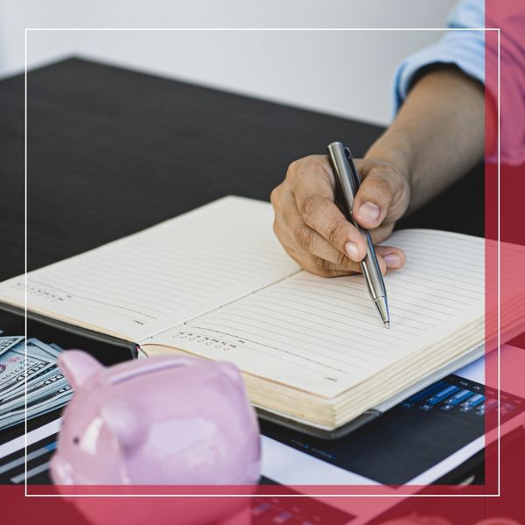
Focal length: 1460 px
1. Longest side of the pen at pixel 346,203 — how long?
Best guess, 13 cm.
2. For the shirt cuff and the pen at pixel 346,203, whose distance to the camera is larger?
The shirt cuff, I'd say.
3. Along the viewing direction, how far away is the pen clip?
Its depth is about 102 cm.
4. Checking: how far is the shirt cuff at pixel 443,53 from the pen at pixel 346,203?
Somewhere around 36 cm.
